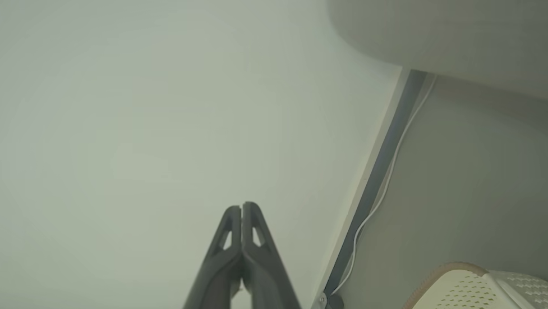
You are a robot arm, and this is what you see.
Going straight from the surface at (385, 81) to the surface at (424, 118) covers 12.7 centimetres.
Going straight from the surface at (37, 217) to the surface at (78, 282) covers 22.6 centimetres.
Going straight from the surface at (357, 106) to the surface at (349, 256) covers 47.0 centimetres.
Judging by eye, the surface at (37, 217) is 59.4 centimetres from the camera.
Between the surface at (385, 81) and the surface at (349, 256), the one that comes first in depth is the surface at (385, 81).
